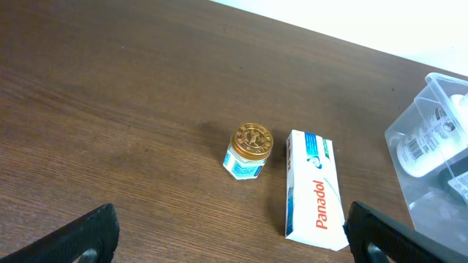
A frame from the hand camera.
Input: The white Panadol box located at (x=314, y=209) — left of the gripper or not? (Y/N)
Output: N
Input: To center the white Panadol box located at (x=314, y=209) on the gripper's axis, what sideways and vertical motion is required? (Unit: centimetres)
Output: right: 7.4 centimetres, down: 8.7 centimetres
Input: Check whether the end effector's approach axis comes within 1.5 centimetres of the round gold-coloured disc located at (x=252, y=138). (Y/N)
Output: N
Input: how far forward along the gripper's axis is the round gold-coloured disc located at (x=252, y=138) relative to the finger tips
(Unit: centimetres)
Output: 12.8 centimetres
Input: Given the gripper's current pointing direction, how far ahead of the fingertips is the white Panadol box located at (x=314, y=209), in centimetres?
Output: 9.3 centimetres
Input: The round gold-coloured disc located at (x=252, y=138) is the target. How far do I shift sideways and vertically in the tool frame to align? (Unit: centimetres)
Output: right: 1.7 centimetres, down: 3.2 centimetres
